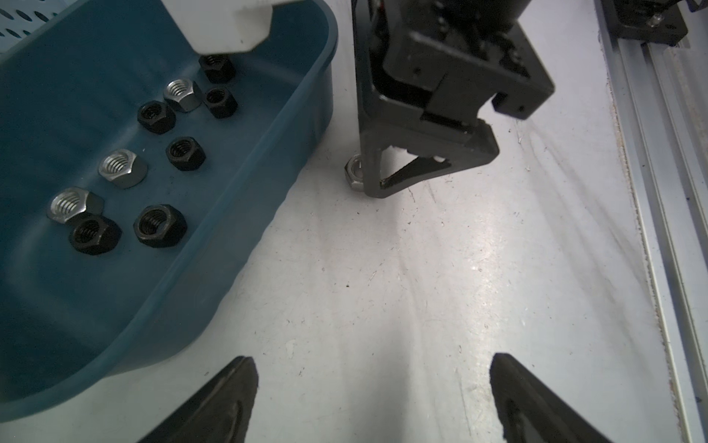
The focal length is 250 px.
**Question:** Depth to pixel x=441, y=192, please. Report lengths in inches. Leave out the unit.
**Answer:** 7.2

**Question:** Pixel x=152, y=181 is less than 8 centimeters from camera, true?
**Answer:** no

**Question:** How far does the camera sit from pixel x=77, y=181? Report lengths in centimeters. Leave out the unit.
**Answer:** 17.8

